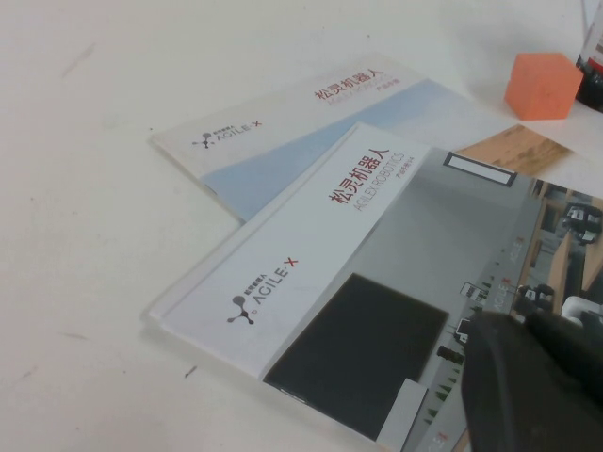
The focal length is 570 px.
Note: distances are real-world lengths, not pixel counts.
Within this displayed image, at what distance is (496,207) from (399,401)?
0.523 feet

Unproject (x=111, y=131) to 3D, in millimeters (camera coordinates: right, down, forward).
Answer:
(-133, -74, 417)

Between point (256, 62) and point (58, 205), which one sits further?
point (256, 62)

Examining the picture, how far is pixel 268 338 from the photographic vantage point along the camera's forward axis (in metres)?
0.272

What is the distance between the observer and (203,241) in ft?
1.073

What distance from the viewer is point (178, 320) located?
0.281 metres

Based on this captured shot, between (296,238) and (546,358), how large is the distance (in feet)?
0.788

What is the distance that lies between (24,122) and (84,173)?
8.8cm

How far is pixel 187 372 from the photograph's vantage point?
0.259m

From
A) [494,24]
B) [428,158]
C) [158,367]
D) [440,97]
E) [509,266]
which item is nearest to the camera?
[158,367]

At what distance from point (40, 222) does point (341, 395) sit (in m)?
0.208

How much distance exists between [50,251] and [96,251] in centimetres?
2.5

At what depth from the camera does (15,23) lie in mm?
564

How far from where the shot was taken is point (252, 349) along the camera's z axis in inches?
10.51

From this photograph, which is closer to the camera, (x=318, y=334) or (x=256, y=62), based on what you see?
(x=318, y=334)

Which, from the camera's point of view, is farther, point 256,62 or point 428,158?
point 256,62

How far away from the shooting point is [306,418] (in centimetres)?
24.2

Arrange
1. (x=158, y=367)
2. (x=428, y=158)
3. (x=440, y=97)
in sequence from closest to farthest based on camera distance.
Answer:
(x=158, y=367) → (x=428, y=158) → (x=440, y=97)

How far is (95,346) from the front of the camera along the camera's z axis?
0.888 feet

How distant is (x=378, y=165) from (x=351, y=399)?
188 millimetres

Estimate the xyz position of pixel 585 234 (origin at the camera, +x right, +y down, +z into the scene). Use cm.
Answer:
(16.8, 0.1, 33.3)

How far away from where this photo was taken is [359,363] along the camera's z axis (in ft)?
0.856

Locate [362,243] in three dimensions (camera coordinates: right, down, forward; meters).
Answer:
(0.038, 0.006, 0.325)
